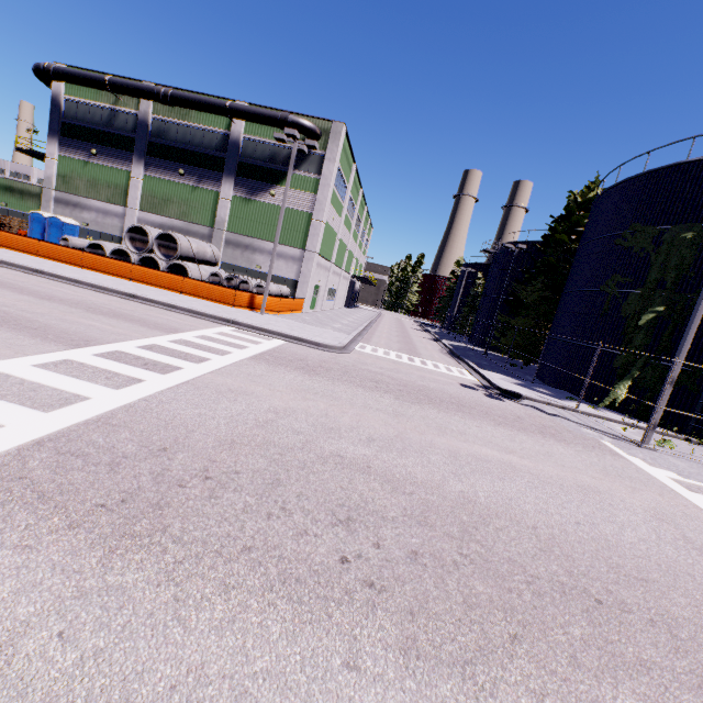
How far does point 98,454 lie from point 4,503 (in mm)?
1155

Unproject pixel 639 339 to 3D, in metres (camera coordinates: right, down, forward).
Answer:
(13.75, -0.55, 16.77)

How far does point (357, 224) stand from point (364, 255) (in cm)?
1670

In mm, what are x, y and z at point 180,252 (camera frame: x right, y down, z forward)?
(-11571, -6734, 23812)

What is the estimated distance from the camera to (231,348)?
39.6 feet

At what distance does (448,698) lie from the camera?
9.02ft

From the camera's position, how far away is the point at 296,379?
10320mm

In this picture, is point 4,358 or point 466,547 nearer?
point 466,547

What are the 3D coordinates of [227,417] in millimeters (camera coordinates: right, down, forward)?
(-2355, 1267, 6699)

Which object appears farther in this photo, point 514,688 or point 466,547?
point 466,547

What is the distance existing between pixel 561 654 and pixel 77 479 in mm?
5474

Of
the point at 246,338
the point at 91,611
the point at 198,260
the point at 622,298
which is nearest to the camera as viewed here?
the point at 91,611

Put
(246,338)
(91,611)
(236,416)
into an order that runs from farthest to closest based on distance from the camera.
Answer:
1. (246,338)
2. (236,416)
3. (91,611)

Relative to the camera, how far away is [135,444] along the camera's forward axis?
5105mm

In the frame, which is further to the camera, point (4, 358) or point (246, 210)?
point (246, 210)

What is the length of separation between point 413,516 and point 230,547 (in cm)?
255

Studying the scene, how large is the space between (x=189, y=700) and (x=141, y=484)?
2540 millimetres

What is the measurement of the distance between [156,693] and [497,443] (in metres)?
8.41

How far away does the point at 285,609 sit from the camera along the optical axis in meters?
3.15

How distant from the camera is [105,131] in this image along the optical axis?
29641 mm

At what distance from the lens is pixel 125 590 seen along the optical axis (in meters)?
2.97

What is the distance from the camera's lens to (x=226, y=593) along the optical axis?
316 cm

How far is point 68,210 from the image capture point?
3100 cm
